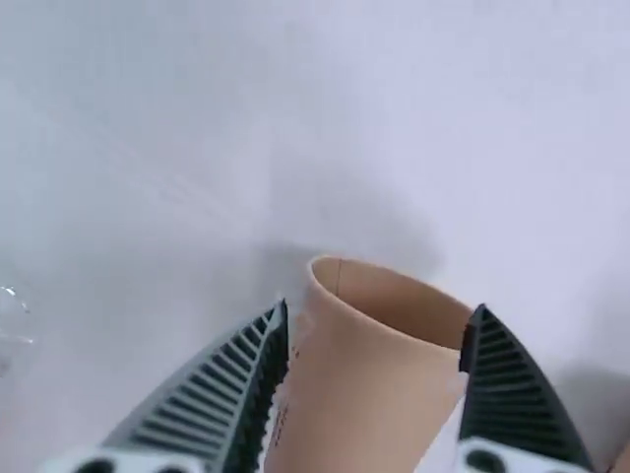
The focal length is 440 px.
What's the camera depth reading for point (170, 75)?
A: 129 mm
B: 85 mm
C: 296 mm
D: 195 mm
D
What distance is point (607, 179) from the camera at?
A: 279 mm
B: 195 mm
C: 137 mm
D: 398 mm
B
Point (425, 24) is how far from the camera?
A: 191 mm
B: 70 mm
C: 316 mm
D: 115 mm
A
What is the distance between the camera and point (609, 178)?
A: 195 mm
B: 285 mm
A
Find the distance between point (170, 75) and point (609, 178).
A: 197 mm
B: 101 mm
A
